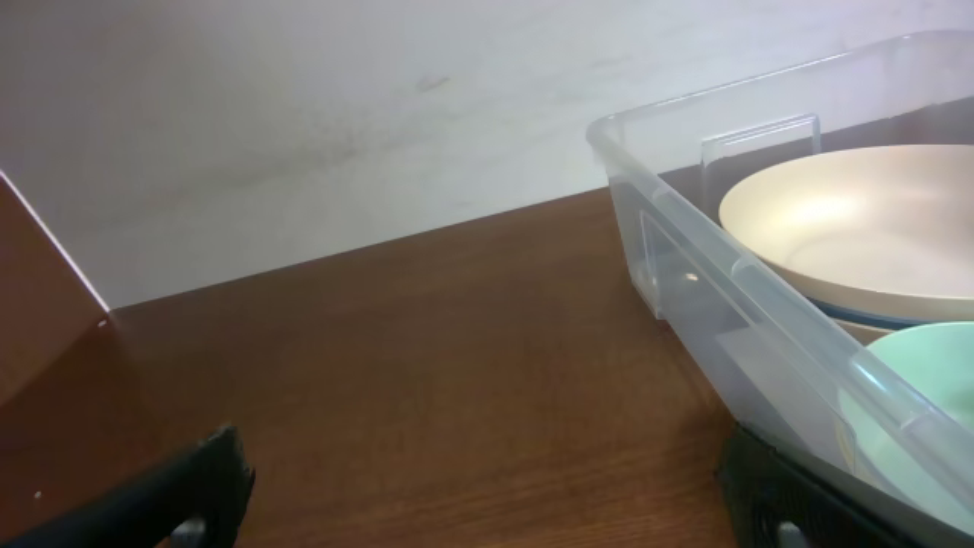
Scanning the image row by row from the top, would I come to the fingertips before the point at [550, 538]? Yes.
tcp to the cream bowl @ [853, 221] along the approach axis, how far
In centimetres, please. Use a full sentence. In the gripper's forward direction, the gap from the tips to the cream bowl @ [853, 221] measures 27.6 centimetres.
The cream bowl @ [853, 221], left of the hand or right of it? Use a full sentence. Compared with the jaws, the cream bowl @ [853, 221] is off to the right.
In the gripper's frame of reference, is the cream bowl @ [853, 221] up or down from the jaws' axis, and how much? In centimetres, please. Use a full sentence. The up/down offset of the cream bowl @ [853, 221] from the tool axis, in gripper coordinates, is 5.2 centimetres down.
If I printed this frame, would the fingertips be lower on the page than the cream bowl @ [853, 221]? Yes.
